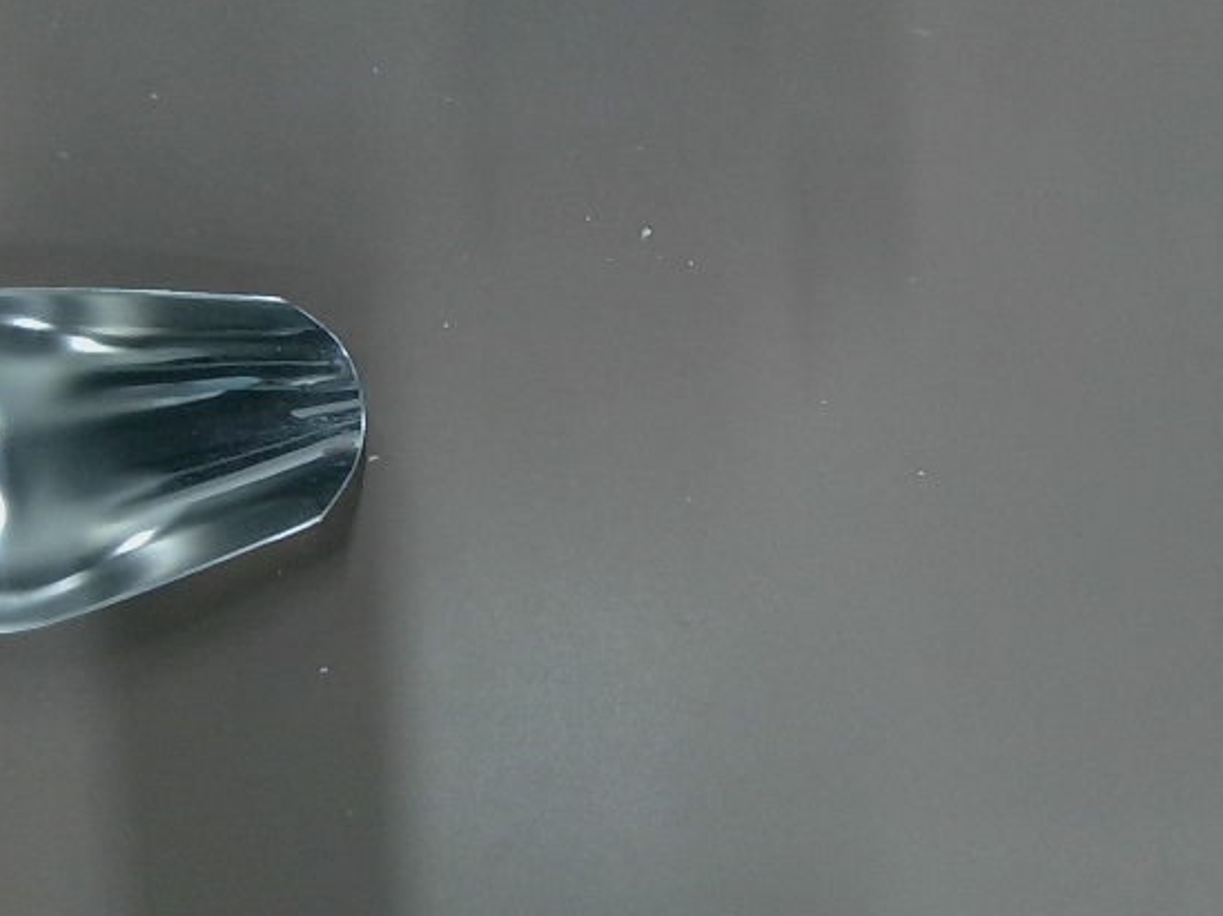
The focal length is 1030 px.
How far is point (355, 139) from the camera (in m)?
0.324
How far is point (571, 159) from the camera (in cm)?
32.7
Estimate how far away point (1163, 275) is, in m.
0.337
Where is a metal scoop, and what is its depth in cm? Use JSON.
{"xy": [112, 442], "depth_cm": 31.1}
